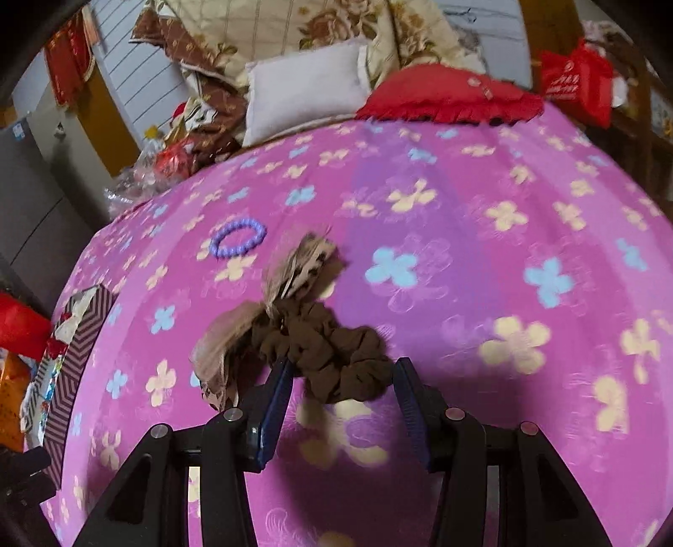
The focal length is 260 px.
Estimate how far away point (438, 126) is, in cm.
33.1
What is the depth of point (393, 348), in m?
0.141
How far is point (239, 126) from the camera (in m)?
0.663
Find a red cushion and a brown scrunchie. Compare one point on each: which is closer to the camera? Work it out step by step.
Red cushion: at (435, 91), depth ~ 33.8 cm
Brown scrunchie: at (344, 363), depth ~ 12.9 cm
Depths: 12.9 < 33.8
Closer to the camera: brown scrunchie
